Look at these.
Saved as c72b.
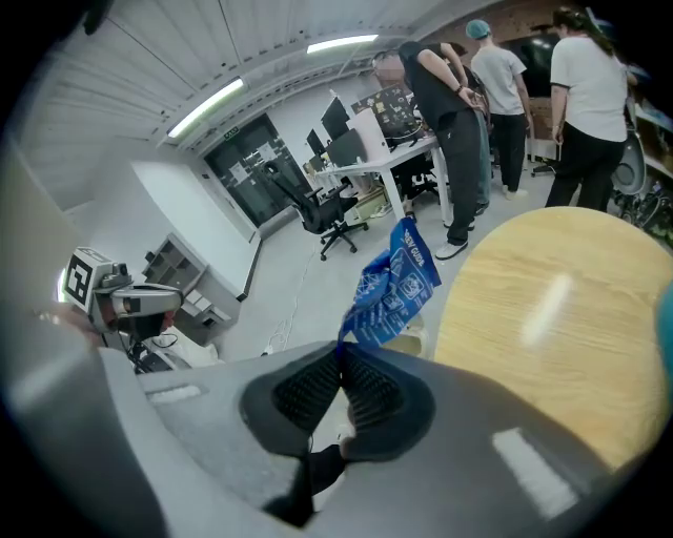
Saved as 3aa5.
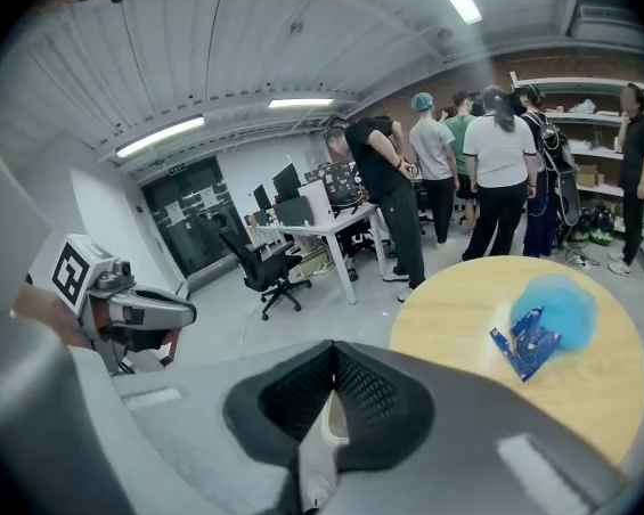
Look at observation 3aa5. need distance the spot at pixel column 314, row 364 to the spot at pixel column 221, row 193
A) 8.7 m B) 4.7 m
B
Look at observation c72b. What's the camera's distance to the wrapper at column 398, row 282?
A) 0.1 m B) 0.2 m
A
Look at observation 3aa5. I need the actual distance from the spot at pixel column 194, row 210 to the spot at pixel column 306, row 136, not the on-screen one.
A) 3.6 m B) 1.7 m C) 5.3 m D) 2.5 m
A
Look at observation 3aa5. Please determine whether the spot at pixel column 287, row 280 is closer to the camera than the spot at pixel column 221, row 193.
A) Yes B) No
A
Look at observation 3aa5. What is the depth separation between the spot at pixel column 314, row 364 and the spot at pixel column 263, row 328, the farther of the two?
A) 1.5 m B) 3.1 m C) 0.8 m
A
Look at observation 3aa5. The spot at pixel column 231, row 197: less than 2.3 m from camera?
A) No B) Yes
A
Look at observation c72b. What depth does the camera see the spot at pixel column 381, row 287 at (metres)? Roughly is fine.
0.1 m.
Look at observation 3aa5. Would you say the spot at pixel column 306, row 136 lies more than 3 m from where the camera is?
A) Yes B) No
A
